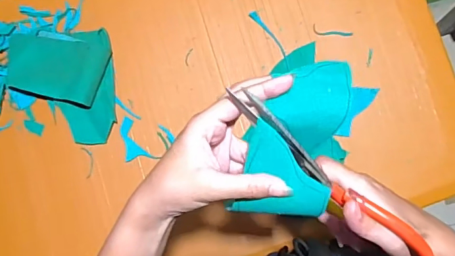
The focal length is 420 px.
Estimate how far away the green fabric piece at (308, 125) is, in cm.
30.9
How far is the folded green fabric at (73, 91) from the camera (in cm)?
59.7
